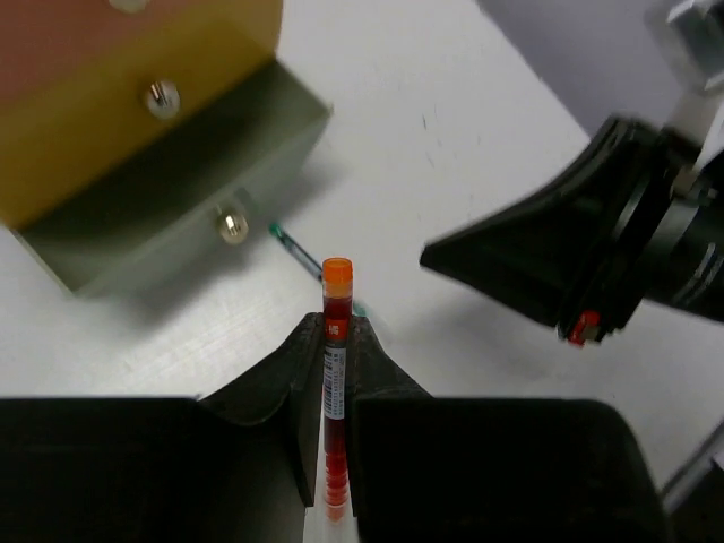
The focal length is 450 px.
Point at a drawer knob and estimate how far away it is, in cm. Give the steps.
Pixel: (162, 95)
Endpoints: (162, 80), (162, 119)
Size in pixels = 119 − 80 = 39 px
Actual size ≈ 2.1 cm
Depth = focal length × actual size / size in pixels = 450 × 2.1 / 39 = 24.2 cm
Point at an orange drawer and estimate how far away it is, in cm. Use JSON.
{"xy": [86, 62], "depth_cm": 20.6}
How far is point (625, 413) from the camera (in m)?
0.406
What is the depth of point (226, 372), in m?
0.350
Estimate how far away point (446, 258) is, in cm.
24.6
